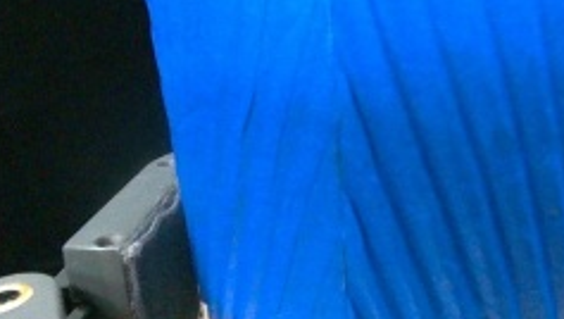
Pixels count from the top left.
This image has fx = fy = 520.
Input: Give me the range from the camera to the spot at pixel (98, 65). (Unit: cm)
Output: 103.9 cm
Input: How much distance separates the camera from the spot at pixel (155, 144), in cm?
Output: 117.4 cm
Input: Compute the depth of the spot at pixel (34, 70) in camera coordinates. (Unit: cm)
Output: 94.9 cm
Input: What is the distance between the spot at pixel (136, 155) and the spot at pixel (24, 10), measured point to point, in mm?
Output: 347 mm
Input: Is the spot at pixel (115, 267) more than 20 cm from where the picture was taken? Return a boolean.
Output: false
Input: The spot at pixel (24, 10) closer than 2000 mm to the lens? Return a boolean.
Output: true
